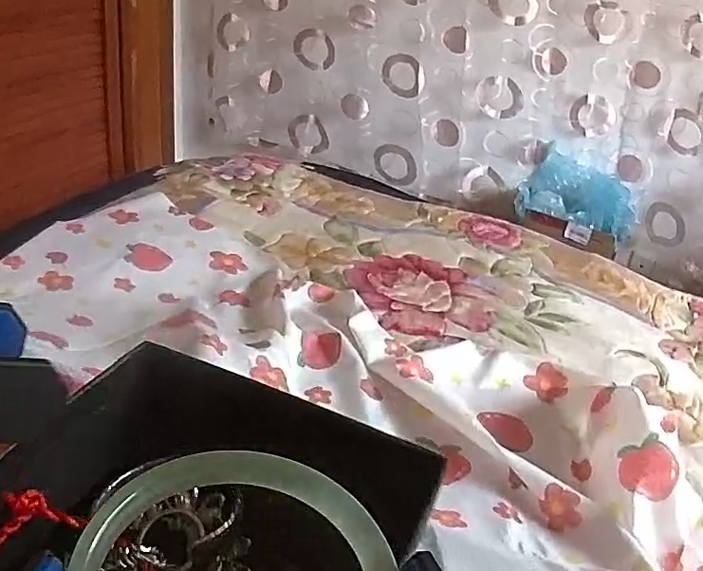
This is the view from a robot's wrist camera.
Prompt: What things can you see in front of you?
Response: Bed covers, black box, pale green ring, metal jewellery, red cord, blue plastic bag, curtain

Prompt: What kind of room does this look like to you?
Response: A bedroom

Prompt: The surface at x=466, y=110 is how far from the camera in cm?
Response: 187.2 cm

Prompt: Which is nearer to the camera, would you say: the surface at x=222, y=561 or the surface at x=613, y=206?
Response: the surface at x=222, y=561

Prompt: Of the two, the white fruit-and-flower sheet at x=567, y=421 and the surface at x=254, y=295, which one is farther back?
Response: the surface at x=254, y=295

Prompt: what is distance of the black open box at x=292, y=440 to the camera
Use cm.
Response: 20.1 cm

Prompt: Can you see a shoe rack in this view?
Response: No, there is no shoe rack in view.

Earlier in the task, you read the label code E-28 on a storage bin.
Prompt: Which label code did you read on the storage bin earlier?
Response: The label code I read on the storage bin was E-28.

